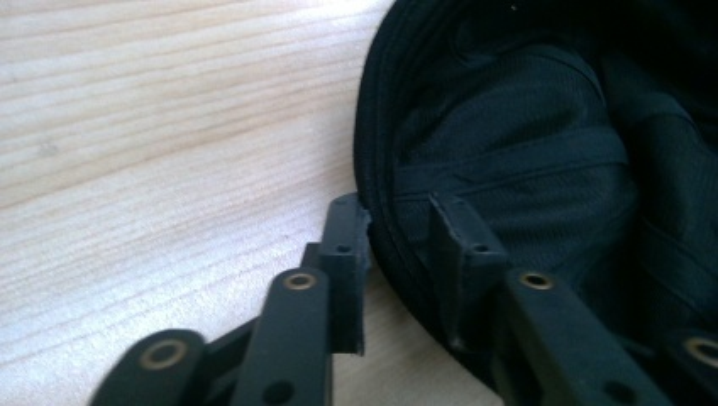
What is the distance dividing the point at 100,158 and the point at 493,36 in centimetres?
16.5

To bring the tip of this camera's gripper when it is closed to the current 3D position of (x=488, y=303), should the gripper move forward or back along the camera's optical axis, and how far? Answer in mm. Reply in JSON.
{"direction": "back", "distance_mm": 38}

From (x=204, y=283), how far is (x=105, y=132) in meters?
0.06

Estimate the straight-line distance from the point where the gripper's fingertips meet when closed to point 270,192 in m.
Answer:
0.05

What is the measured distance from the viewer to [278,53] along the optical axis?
0.15m

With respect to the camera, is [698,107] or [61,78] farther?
[698,107]

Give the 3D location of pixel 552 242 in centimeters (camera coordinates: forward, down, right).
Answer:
(12.8, 1.4, 6.8)

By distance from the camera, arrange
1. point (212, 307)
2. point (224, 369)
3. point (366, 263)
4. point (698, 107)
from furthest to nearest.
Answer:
point (698, 107) > point (212, 307) > point (366, 263) > point (224, 369)

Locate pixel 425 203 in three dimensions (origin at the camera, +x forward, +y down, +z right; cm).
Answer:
(12.1, 0.0, 2.2)

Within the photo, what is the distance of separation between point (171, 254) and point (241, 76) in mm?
75

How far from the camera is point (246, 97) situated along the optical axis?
0.14m

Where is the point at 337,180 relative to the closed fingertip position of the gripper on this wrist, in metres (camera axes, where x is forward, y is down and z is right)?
(0.025, -0.016, -0.018)

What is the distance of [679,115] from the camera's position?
0.14 meters

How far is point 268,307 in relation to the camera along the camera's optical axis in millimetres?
63

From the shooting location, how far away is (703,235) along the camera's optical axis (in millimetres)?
120

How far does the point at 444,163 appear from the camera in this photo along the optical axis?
133mm

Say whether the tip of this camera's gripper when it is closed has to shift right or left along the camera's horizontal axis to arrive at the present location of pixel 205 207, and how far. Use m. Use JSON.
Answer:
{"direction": "left", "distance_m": 0.061}

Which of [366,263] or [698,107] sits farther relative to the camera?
[698,107]

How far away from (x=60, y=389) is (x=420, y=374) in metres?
0.10

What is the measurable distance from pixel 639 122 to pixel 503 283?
0.14 meters

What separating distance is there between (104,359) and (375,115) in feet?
0.33

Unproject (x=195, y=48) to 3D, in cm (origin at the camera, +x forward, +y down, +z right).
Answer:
(14.7, -6.2, -6.6)

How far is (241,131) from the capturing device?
13.7cm

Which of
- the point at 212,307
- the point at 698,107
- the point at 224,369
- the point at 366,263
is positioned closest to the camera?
the point at 224,369

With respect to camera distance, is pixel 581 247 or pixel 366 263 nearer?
pixel 366 263

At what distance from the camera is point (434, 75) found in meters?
0.15

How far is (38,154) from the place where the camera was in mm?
117
